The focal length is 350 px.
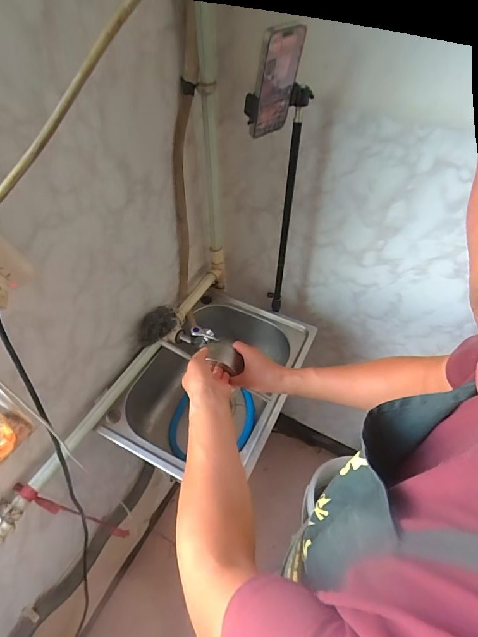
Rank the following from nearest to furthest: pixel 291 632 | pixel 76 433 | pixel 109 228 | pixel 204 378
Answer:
pixel 291 632 < pixel 204 378 < pixel 109 228 < pixel 76 433

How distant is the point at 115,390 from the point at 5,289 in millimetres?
352

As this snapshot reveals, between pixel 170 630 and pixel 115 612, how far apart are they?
0.19 meters

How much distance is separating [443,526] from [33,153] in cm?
41.7

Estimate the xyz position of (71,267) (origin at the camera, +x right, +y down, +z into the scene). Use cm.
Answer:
(-26.3, -8.0, 55.2)

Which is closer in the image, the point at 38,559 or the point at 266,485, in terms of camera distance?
the point at 38,559

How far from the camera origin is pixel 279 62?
1.584 feet

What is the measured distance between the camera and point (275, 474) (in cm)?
137.4

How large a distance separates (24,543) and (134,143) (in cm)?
82.9

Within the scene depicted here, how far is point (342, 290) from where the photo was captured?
921mm

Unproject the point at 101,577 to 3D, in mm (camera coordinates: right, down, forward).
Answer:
(-459, 866, 1174)

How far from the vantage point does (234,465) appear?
0.45 metres

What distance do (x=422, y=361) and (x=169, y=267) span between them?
0.55 metres

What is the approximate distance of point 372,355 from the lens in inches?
40.06

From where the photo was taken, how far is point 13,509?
579mm

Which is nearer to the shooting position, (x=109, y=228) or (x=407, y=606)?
(x=407, y=606)

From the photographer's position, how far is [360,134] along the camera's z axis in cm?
65.5

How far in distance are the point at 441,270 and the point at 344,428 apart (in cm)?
86.6

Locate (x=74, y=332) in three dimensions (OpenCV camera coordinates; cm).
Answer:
(-28.6, 2.4, 61.4)

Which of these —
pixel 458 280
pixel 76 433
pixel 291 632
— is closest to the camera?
pixel 291 632

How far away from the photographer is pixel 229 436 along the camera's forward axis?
485 mm

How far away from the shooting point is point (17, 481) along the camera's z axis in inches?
24.35

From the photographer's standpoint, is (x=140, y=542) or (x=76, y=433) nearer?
(x=76, y=433)
